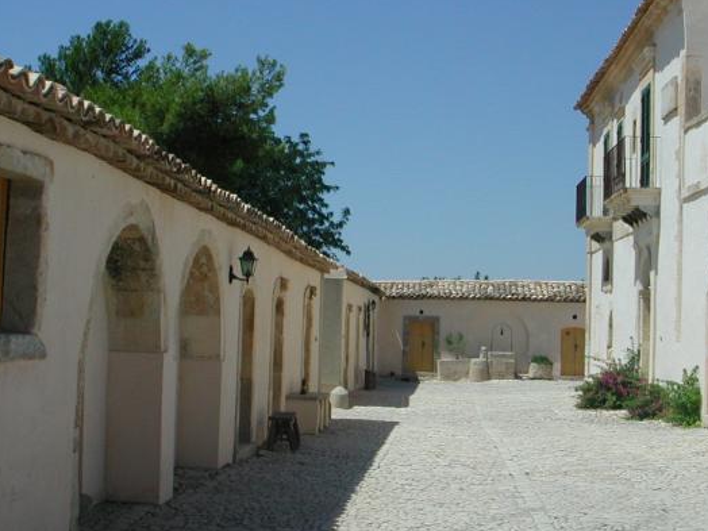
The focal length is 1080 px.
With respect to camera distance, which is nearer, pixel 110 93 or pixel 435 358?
pixel 110 93

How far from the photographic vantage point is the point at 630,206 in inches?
811

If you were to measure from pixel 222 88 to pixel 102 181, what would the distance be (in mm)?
23119

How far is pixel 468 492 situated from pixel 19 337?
215 inches

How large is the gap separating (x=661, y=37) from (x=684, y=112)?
2600 millimetres

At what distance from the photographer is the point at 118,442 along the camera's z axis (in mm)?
9135

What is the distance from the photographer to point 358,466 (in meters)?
12.1

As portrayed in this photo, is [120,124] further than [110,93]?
No

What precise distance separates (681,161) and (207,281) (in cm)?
1036

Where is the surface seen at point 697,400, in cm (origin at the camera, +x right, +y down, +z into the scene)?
(547, 215, 1678)

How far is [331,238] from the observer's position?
119 feet

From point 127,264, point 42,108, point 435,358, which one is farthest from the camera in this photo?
point 435,358

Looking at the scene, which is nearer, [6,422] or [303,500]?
[6,422]

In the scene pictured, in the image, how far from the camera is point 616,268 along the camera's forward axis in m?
24.4

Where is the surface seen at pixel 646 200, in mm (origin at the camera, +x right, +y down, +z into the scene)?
(5542, -1232, 20113)

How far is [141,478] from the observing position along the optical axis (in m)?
9.12

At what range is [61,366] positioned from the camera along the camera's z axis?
22.3 ft

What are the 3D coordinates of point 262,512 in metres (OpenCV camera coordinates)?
(-0.76, 2.06, 8.99)

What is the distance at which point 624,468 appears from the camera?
12124mm

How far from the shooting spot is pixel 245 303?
500 inches

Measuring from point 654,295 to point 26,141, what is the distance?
1603 centimetres

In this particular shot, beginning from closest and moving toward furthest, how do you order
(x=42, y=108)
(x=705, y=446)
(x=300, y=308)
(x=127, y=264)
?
(x=42, y=108), (x=127, y=264), (x=705, y=446), (x=300, y=308)

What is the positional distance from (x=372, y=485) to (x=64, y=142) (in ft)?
17.7
